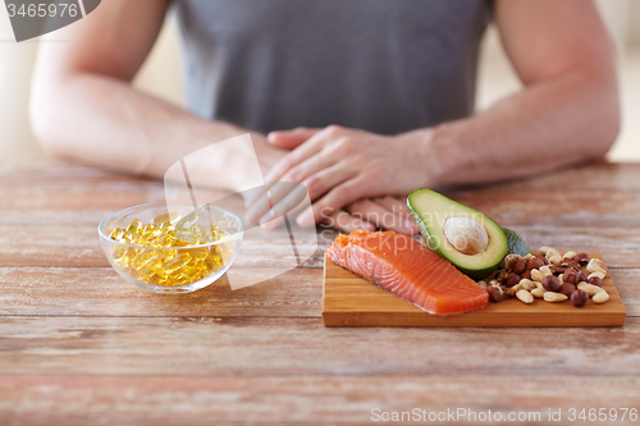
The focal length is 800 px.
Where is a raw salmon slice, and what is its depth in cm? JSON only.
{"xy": [407, 271], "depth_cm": 73.0}
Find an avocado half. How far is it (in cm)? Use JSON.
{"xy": [458, 233], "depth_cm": 77.0}
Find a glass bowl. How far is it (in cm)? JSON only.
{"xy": [173, 256], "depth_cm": 72.4}
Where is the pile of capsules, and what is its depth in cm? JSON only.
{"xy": [169, 250], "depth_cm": 71.9}
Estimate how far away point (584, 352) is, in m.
0.664
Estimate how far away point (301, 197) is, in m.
0.953
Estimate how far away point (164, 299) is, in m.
0.751
